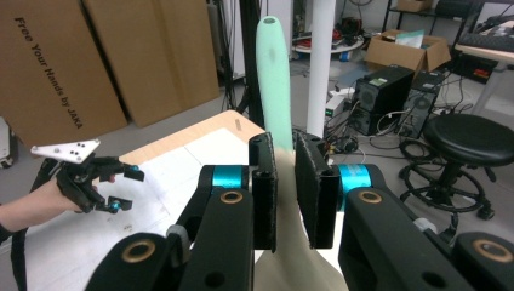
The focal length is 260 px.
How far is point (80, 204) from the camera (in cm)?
43.2
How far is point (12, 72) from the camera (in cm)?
144.7
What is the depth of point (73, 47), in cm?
157.4
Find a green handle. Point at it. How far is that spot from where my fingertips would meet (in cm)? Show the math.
Where the fingertips would meet: at (277, 160), depth ≈ 11.2 cm
Green handle: at (270, 79), depth ≈ 14.5 cm
Forward = object depth - fingertip depth = 14.5 - 11.2 = 3.3 cm
Right of the fingertips ≈ -0.1 cm
Down from the fingertips ≈ -4.3 cm
Straight-line distance = √(forward² + right² + down²) = √(3.3² + (-0.1)² + (-4.3)²) = 5.4 cm
